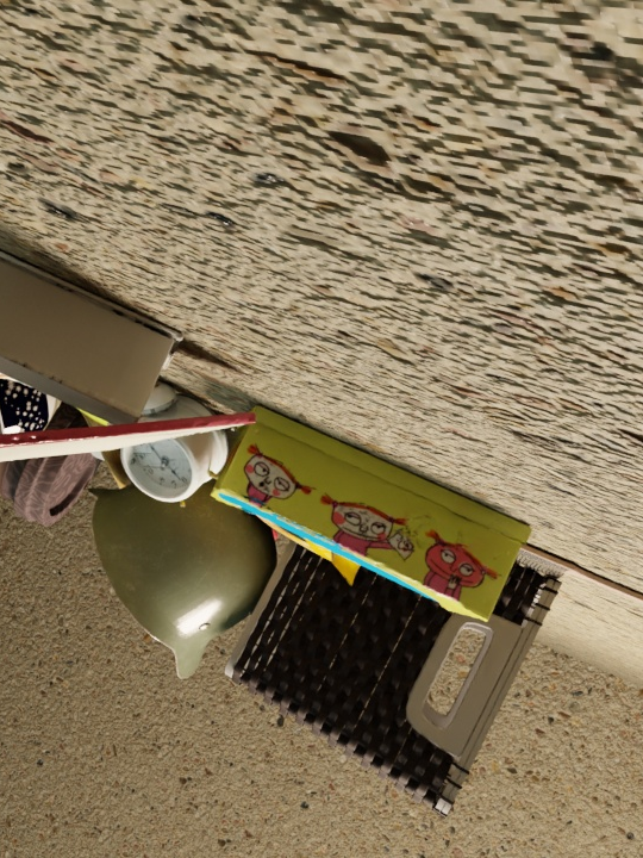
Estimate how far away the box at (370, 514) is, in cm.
83.4
